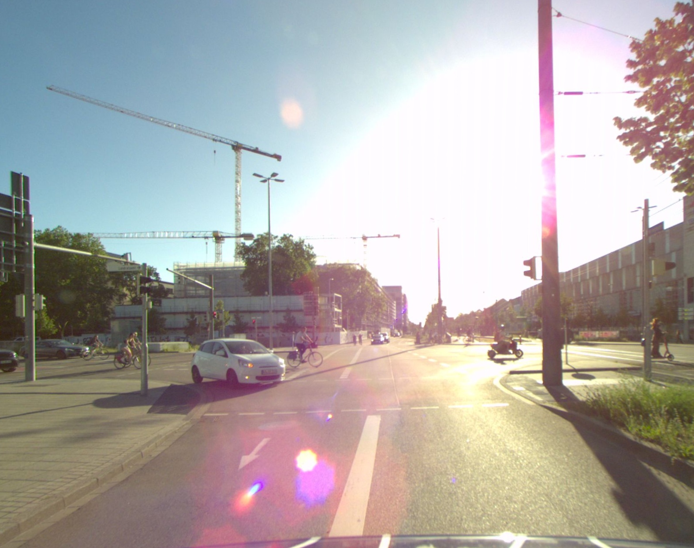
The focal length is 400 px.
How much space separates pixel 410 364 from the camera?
61.7 ft

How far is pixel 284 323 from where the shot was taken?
220 ft

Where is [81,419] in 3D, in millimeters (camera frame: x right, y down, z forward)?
(-5516, 3101, 8690)

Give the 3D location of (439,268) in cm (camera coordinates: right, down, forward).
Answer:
(1102, -52, 4648)

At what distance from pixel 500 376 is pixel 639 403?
22.7 ft

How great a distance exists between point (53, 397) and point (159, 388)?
2.62 metres

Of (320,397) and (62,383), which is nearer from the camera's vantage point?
(320,397)

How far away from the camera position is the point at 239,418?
837cm

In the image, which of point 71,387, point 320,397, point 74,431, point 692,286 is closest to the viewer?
point 74,431

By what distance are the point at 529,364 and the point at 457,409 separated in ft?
34.5

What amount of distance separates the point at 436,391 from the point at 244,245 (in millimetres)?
76614

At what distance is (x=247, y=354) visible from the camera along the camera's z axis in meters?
13.9

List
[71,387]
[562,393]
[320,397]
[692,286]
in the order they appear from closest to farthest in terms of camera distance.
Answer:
[562,393], [320,397], [71,387], [692,286]

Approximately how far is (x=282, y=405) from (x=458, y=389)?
4.56m

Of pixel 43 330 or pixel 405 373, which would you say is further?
pixel 43 330

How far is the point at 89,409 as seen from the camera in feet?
32.0

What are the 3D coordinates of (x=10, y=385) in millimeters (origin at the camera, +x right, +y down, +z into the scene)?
(-12111, 4167, 15503)

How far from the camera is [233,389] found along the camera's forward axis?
11.6 metres

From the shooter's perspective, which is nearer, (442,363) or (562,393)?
(562,393)

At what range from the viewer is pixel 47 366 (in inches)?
975

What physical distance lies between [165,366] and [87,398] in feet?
35.4

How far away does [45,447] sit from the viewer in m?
6.32

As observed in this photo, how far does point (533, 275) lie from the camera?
962 cm
